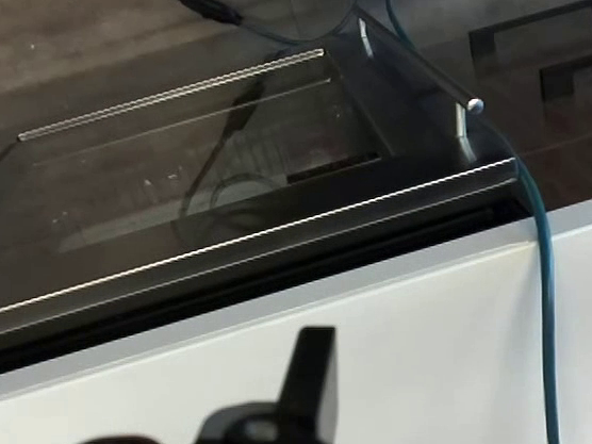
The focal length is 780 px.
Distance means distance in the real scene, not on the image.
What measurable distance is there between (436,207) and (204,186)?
0.227m

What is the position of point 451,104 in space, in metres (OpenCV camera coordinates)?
(0.144, -0.108, 0.717)

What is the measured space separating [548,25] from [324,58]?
0.316m

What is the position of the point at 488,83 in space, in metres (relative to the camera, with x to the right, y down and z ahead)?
(0.232, -0.167, 0.931)

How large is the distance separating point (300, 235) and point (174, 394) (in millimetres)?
140

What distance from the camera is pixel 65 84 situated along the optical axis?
4.344ft

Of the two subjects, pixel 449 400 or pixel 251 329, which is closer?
pixel 251 329

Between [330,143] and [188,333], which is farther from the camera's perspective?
[330,143]

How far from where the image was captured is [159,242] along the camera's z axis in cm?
61.1

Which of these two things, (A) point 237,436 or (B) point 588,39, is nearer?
(A) point 237,436

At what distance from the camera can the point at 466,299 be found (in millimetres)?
532

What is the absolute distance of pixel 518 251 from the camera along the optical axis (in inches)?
20.56

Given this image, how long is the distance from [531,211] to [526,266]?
47 millimetres

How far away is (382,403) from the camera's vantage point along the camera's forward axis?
557mm

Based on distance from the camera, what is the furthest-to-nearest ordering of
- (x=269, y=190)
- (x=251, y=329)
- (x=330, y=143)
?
(x=330, y=143), (x=269, y=190), (x=251, y=329)

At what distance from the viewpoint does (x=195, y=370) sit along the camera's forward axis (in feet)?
1.752

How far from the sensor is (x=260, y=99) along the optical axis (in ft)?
3.215

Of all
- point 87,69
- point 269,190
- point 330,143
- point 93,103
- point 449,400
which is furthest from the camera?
point 87,69

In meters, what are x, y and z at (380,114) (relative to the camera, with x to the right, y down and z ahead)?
(0.084, -0.104, 0.765)

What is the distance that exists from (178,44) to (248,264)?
0.826 meters

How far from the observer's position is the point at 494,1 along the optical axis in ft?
4.293

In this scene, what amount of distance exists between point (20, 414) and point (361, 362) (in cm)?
22.8

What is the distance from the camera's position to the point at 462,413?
56.6 centimetres
